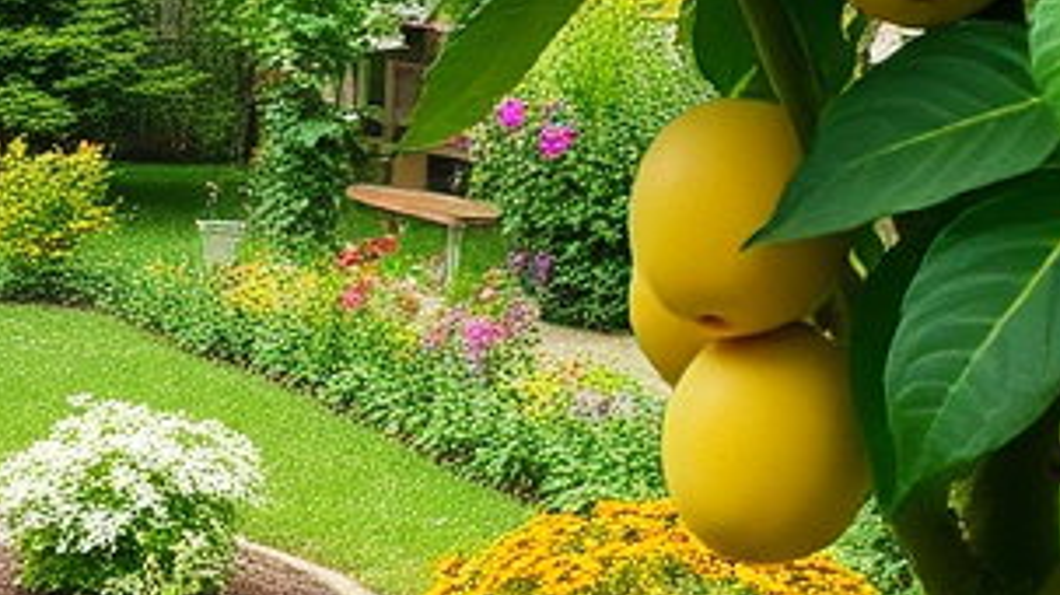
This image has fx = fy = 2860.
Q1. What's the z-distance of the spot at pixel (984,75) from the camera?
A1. about 103.4 centimetres

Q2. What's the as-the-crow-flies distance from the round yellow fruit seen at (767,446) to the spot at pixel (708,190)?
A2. about 10.2 centimetres

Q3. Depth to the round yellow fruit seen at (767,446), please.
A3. about 110.9 centimetres

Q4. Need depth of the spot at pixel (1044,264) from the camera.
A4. about 101.8 centimetres

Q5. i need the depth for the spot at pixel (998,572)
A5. about 124.2 centimetres

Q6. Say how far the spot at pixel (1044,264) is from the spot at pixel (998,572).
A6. about 26.0 centimetres

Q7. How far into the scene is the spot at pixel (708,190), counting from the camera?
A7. about 110.8 centimetres

